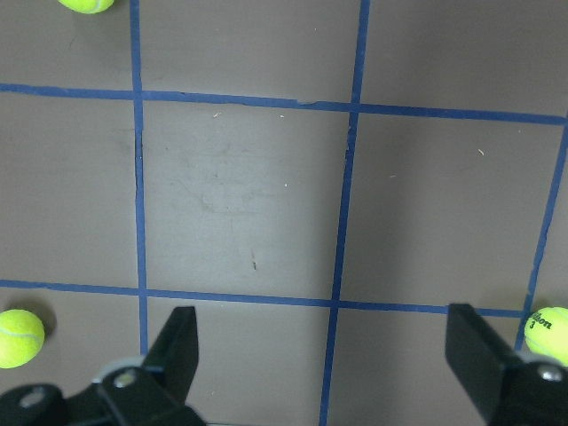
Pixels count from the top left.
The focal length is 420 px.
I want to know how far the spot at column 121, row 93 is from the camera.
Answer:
Seen from the camera, the spot at column 121, row 93 lies at a depth of 0.457 m.
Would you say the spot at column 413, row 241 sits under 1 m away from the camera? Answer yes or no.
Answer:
Yes.
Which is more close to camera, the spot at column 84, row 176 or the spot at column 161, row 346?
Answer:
Looking at the spot at column 84, row 176 and the spot at column 161, row 346, the camera sits closer to the spot at column 161, row 346.
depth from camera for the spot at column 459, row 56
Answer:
The camera sees the spot at column 459, row 56 at a depth of 0.445 m.
